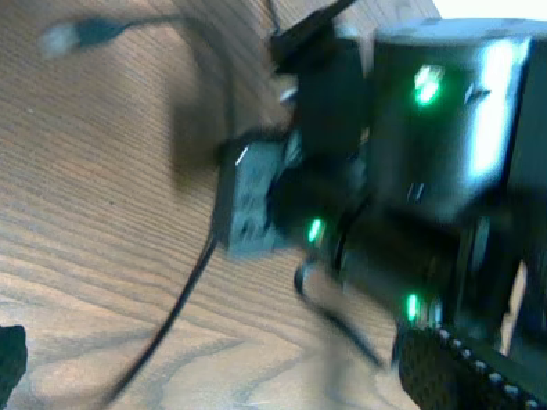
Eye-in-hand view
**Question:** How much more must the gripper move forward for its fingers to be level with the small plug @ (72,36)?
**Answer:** Looking down the gripper's axis, the fingertips are behind the small plug @ (72,36) by 19.5 cm.

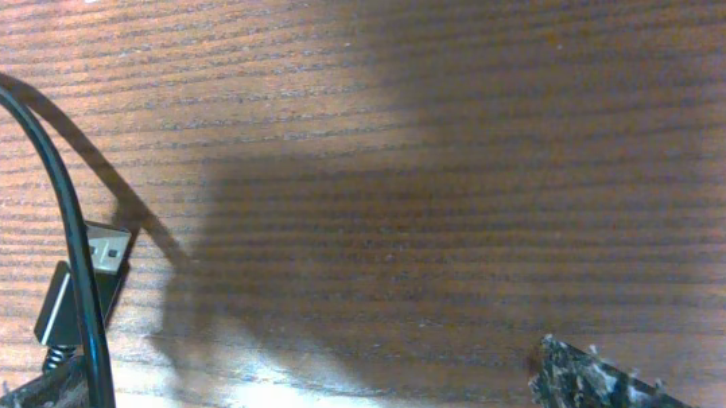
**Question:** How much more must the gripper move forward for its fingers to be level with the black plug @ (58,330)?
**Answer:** Looking down the gripper's axis, the fingertips are behind the black plug @ (58,330) by 1.7 cm.

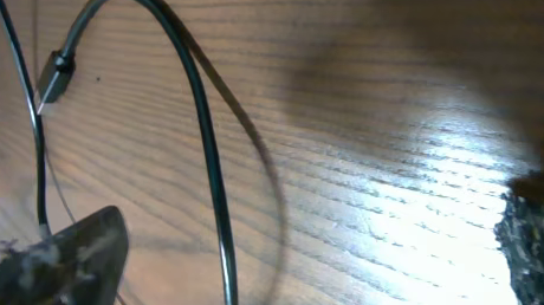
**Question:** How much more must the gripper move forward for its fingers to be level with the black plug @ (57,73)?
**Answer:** Looking down the gripper's axis, the fingertips are behind the black plug @ (57,73) by 11.3 cm.

